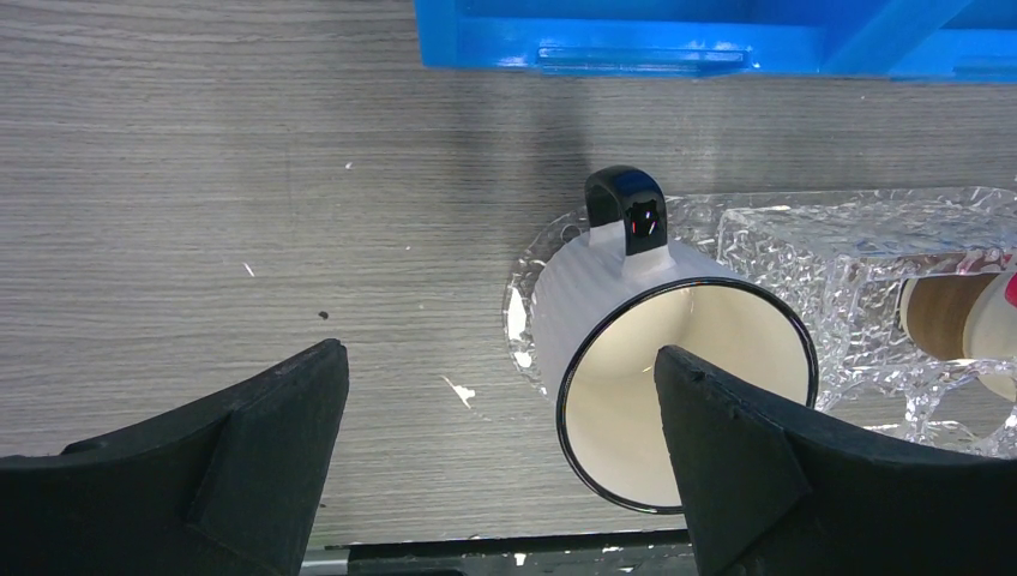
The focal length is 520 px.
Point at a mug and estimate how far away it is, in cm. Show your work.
Location: (633, 294)
Opposite edges: (560, 441), (724, 266)
Span in the image = √((724 - 560)² + (441 - 266)²) = 240 px
Physical span ≈ 7.7 cm
Depth = focal length · physical span / span in the image = 520 · 7.7 / 240 = 16.7 cm
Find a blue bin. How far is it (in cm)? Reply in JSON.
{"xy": [898, 39], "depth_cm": 16.6}
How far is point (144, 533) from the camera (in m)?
0.07
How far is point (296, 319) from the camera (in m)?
0.26
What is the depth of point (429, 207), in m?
0.24
